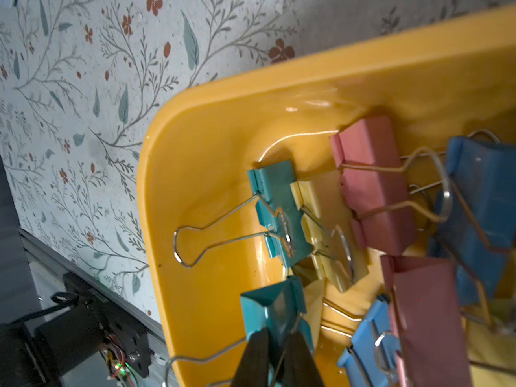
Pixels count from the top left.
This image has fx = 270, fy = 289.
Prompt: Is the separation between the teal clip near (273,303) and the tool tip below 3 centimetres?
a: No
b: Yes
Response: b

